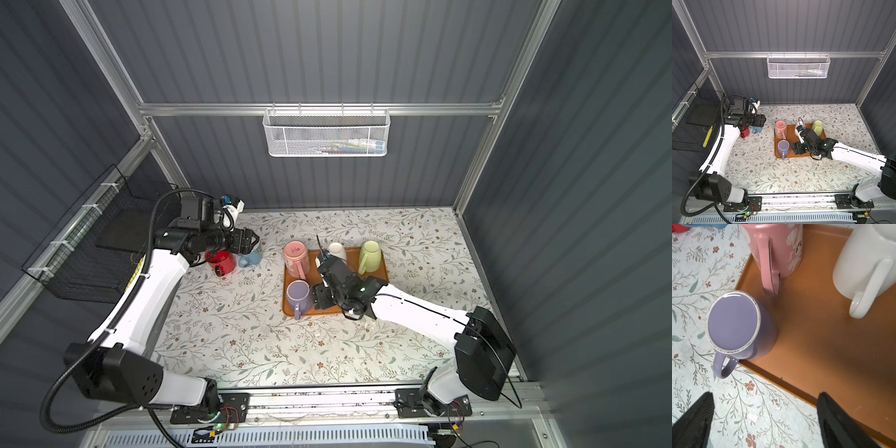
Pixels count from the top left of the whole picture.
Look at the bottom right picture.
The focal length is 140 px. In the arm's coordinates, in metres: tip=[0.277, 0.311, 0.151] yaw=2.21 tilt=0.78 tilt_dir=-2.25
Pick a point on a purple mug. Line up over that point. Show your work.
Purple mug: at (733, 323)
Where the gripper would land: (787, 380)
Offset right in the picture ~ -0.054 m
Offset up in the picture ~ 0.066 m
Picture right, in the arm's axes = (cos(yaw), sin(yaw)) = (cos(2.21), sin(2.21)) = (-0.597, 0.803)
Picture up, in the arm's axes = (-sin(yaw), cos(yaw)) = (-0.803, -0.597)
Move = offset right * picture right + offset up * picture up = -0.054 * (-0.597, 0.803) + 0.066 * (-0.803, -0.597) = (-0.021, -0.083) m
New position = tip + move = (0.277, 0.311) + (-0.021, -0.083) = (0.256, 0.228) m
Distance to move = sqrt((-0.021)**2 + (-0.083)**2) = 0.086 m
Lined up already (within 0.02 m)? 0.086 >= 0.02, so no
